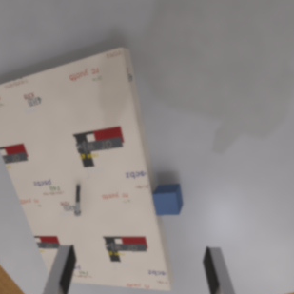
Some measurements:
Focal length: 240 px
Guess how far the cube @ <168, 199> is from the lens.

0.196 metres

In this picture, how far from the camera is the book @ <92, 152>?

0.212 metres

How far is the bolt @ <77, 204> from where the picture was taken?

0.225 metres

Tell me the distance from the viewpoint to the spot at <232, 25>.

0.176 metres

What's the range from the camera to the spot at <245, 62>?

0.179 metres

Estimate depth: the spot at <4, 273>.

1.758 metres

